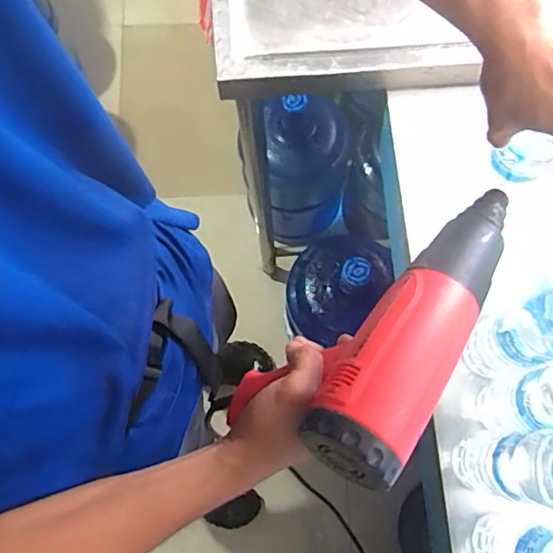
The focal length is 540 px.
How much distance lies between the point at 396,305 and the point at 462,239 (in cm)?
8.0

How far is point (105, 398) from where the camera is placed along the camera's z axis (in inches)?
14.98

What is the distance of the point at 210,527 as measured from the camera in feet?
4.448

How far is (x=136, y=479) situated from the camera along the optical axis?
38.0 centimetres

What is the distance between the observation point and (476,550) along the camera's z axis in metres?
0.523

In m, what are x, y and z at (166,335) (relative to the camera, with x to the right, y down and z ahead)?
(-0.091, 0.049, 0.449)

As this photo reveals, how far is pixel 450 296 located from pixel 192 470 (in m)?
0.222

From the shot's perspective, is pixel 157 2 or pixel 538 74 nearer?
pixel 538 74

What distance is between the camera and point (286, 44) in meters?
0.658

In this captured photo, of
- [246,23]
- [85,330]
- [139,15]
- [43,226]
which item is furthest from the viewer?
[139,15]

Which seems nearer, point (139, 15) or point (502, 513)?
point (502, 513)

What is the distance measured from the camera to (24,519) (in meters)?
0.352

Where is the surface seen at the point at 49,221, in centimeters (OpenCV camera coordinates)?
(-12.9, -3.1, 31.3)

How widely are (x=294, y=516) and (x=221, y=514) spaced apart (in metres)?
0.187

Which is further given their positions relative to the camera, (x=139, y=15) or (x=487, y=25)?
(x=139, y=15)

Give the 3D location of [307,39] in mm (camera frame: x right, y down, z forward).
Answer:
(38, -286, 658)

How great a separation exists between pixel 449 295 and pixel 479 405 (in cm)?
24.6

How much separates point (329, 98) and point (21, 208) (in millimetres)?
1002

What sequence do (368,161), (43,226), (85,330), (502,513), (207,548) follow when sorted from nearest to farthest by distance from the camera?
(43,226)
(85,330)
(502,513)
(368,161)
(207,548)

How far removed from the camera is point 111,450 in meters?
0.396

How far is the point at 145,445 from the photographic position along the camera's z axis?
0.470 m

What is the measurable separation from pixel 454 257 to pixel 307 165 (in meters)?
0.803

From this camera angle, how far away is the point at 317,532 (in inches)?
52.36
